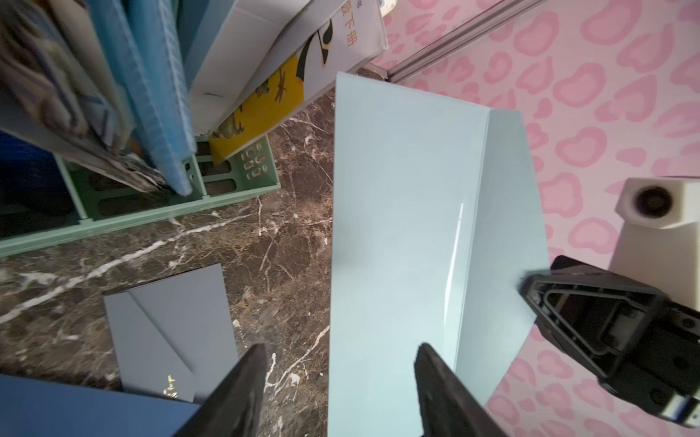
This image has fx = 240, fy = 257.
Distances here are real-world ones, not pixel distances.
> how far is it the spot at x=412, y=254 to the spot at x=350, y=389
approximately 94 millimetres
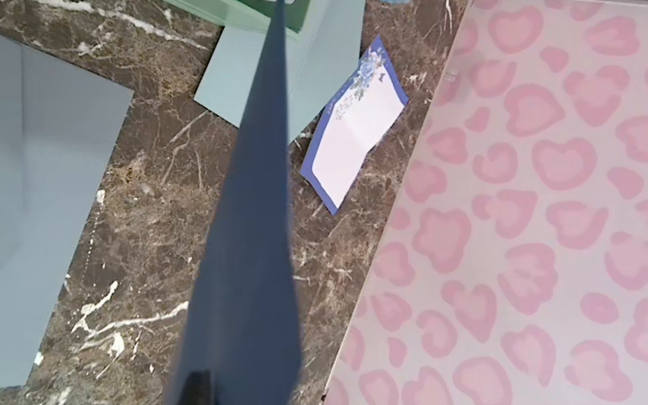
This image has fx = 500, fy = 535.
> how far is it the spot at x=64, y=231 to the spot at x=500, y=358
approximately 616 millimetres
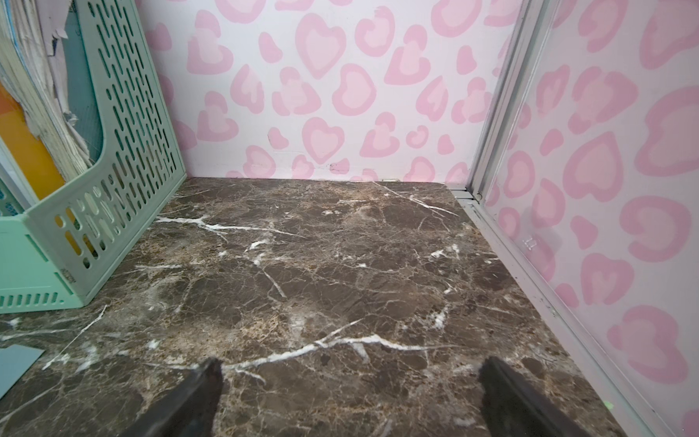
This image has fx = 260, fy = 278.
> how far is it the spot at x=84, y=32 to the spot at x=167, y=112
approximately 142 millimetres
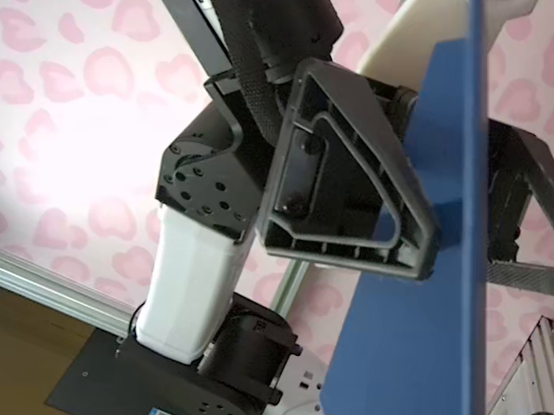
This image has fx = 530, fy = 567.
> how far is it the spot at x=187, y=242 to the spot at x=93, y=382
approximately 788 millimetres
